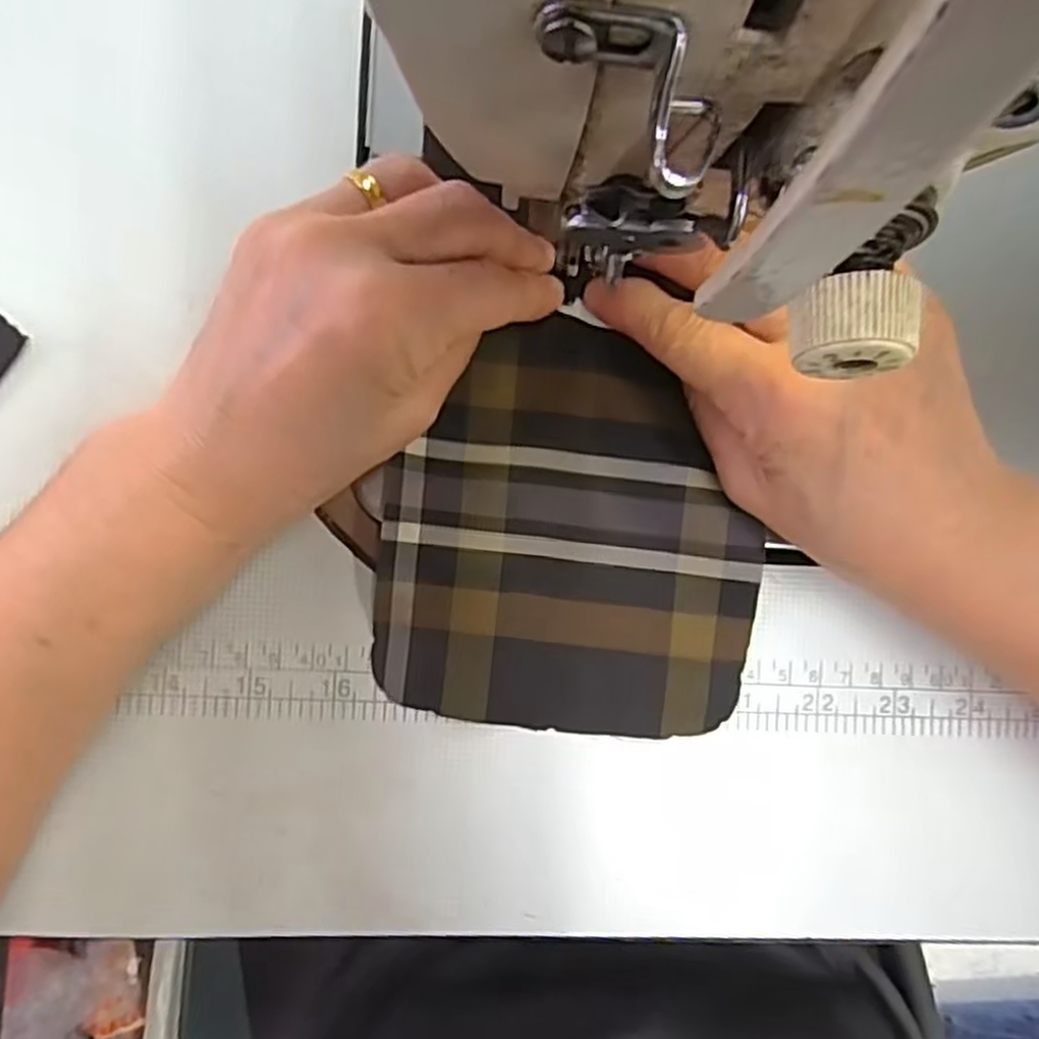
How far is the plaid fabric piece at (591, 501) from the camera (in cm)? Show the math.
Opposite edges: (567, 317), (569, 734)
True size: about 12.9 cm
Size in pixels = sqrt((569 - 567)^2 + (734 - 317)^2) = 417 px
Focal length: about 790 px
Distance from the camera = focal length * true size / size in pixels = 790 * 12.9 / 417 = 24.4 cm
